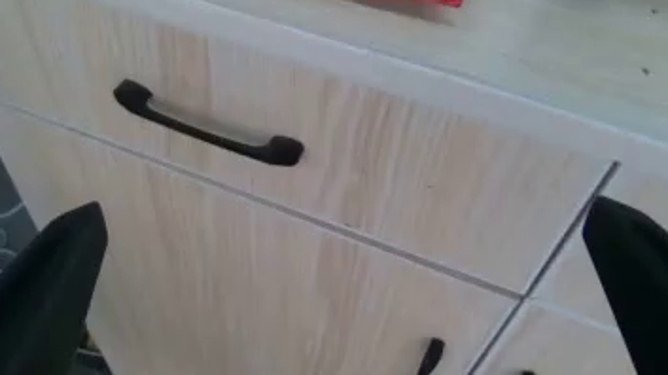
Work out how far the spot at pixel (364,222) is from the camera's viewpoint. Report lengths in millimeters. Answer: Roughly 403 mm
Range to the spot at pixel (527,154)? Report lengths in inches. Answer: Roughly 12.5 in
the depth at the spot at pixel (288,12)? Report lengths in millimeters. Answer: Roughly 324 mm
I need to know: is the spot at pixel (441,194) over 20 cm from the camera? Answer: Yes
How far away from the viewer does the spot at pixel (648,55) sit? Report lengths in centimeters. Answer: Roughly 32.0 cm
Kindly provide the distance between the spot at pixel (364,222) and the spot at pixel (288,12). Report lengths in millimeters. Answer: Roughly 143 mm
